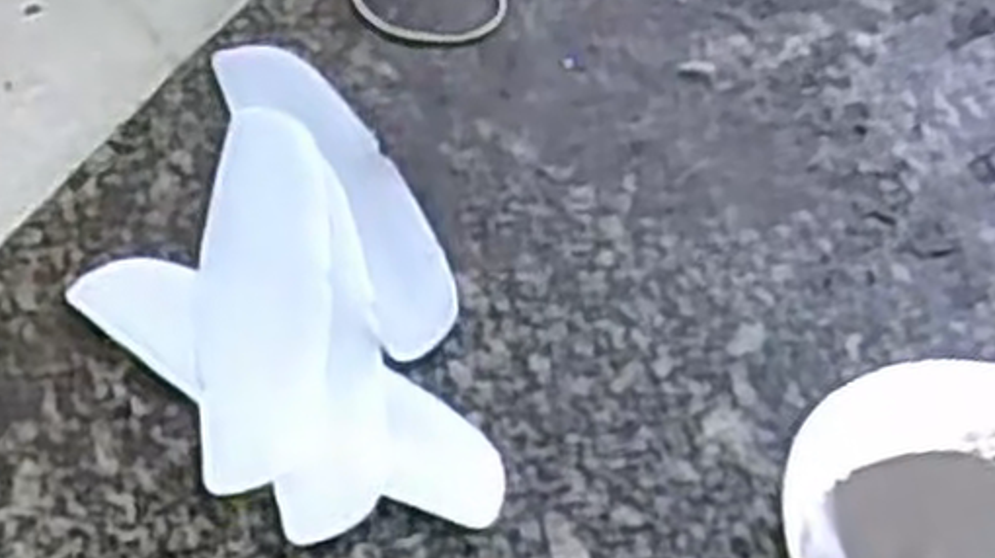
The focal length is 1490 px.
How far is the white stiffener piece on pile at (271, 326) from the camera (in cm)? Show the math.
Edge pixels: (263, 107), (263, 487)
Actual size ≈ 11.1 cm
Apparent size = 487 − 107 = 380 px
Distance = focal length × actual size ÷ apparent size = 1490 × 11.1 ÷ 380 = 43.5 cm
